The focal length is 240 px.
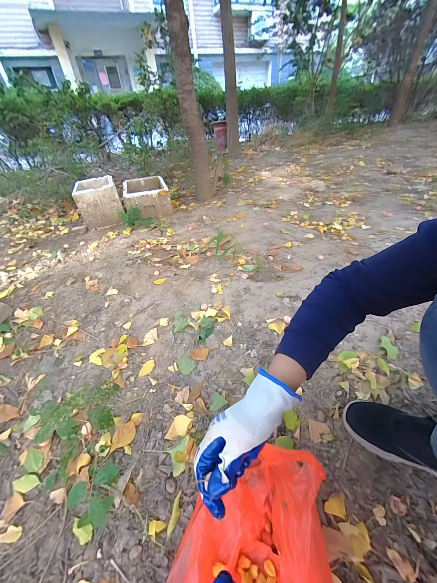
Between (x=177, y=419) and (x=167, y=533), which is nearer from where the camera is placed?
(x=167, y=533)

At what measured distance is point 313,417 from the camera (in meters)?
0.53

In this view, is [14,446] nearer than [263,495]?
No

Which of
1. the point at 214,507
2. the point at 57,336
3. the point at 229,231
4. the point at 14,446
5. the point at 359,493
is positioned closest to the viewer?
the point at 214,507

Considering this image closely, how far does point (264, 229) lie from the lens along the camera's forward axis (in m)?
1.34

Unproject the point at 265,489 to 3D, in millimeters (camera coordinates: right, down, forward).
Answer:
(78, 328, 396)

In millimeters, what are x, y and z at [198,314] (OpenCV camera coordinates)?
(-66, 77, 790)

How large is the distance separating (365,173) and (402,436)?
94.69 inches

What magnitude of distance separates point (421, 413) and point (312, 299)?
426mm

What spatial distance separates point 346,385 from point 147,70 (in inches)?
97.51

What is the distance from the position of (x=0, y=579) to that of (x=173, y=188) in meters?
2.22

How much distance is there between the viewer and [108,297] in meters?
0.93

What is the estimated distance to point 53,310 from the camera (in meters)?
0.89

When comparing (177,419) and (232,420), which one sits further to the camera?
(177,419)

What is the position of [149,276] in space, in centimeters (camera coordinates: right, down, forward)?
(-28.9, -6.4, 100.7)

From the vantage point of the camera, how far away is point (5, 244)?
1403mm

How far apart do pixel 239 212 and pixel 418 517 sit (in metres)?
1.46

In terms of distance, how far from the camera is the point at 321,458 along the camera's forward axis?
0.47 metres

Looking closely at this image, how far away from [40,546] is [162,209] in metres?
1.49

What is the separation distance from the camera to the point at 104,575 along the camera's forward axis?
360mm

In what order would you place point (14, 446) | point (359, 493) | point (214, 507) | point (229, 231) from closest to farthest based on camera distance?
point (214, 507) < point (359, 493) < point (14, 446) < point (229, 231)

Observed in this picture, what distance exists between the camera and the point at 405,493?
0.43 metres

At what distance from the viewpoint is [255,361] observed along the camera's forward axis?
0.64 m
